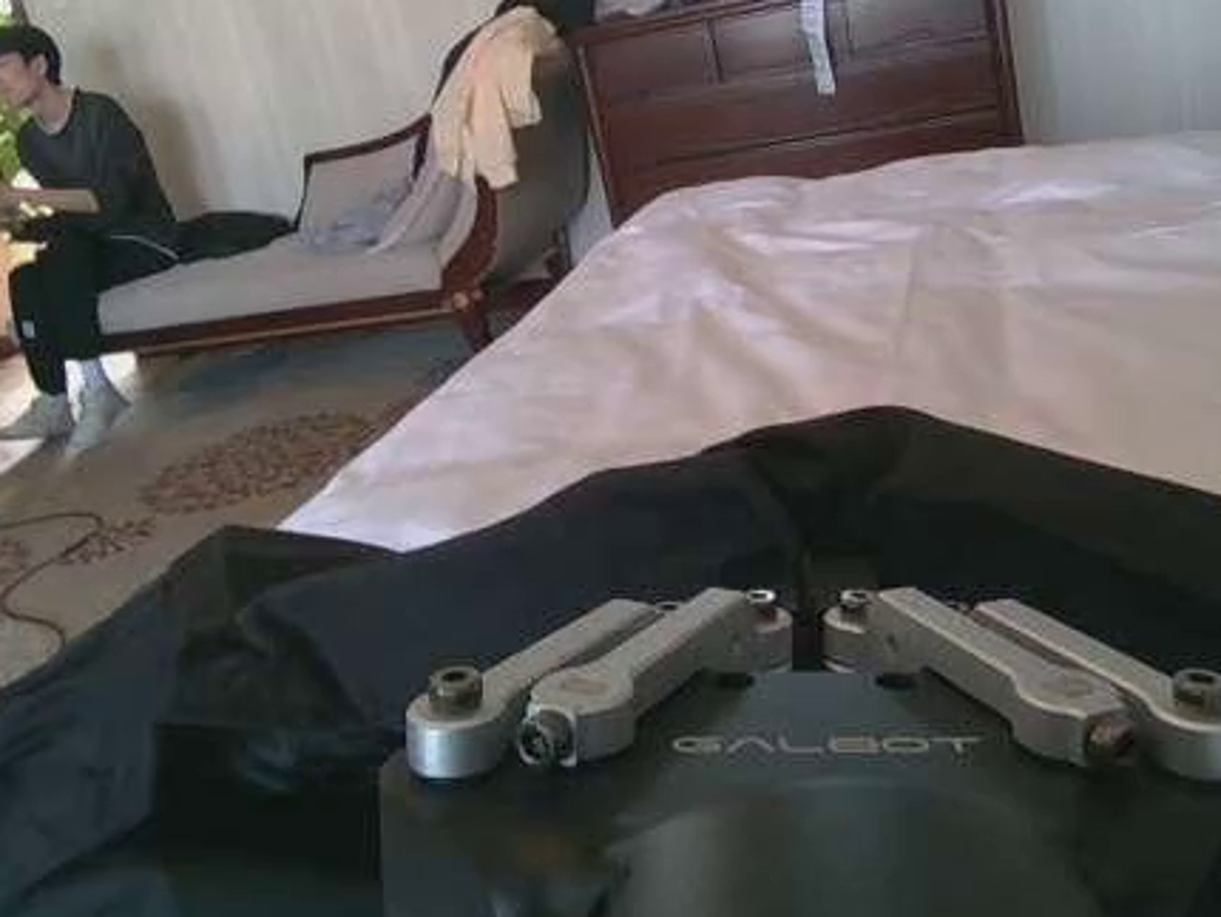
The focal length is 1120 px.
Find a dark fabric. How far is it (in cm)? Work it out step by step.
Position in the image: (55, 290)
Edges: (23, 349), (118, 236)
Span in the image = √((118 − 23)² + (349 − 236)²) = 148 px
True span ≈ 43.9 cm
Distance = focal length × true span ÷ span in the image = 1120 × 43.9 ÷ 148 = 332.2 cm
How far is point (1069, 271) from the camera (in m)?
0.95
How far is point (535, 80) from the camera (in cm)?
289.5
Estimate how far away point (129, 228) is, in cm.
353.6
